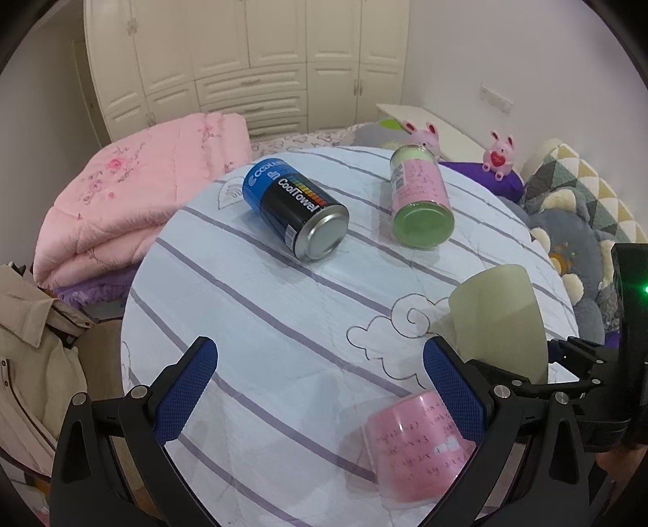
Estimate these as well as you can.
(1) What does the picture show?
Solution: A robot gripper reaches over a round table with a striped cloth, holding cans and cups, in a room with white cabinets and bedding.
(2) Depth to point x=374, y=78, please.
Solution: About 150.3 centimeters
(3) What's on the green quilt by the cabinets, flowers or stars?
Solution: The quilt is pink, with flowers.
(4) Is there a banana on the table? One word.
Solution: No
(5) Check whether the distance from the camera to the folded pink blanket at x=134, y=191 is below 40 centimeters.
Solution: No
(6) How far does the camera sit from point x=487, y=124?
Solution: About 95.6 centimeters
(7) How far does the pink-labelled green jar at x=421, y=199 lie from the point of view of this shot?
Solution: About 21.7 centimeters
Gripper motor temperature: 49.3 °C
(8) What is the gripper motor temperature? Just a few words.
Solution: 49.3 °C
